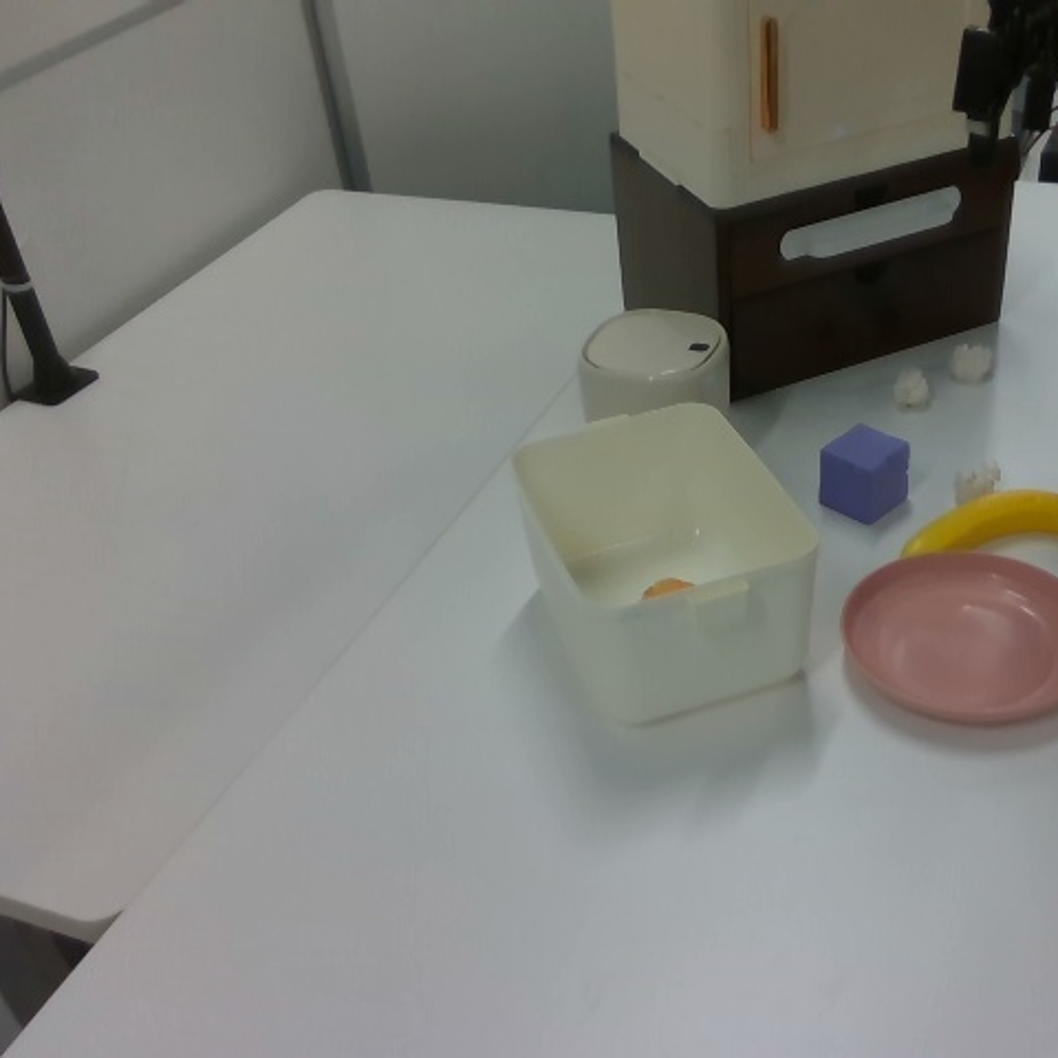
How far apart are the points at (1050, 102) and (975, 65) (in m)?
0.12
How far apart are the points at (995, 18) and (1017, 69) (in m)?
0.04
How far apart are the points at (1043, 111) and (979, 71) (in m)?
0.13
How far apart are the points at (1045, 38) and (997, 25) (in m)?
0.05
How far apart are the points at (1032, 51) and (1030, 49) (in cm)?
0.4
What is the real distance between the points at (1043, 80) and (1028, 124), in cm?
3.8
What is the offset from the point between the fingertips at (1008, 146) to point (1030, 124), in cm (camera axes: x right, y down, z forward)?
2.5, -2.5, 2.7
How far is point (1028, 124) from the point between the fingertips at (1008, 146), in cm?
4.5
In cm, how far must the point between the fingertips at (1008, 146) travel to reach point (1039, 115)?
4.6
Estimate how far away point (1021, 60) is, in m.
0.99
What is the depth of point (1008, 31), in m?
0.97
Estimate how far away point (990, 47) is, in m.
0.96
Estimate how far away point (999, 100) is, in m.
0.99
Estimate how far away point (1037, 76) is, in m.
1.07
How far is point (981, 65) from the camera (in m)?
0.97
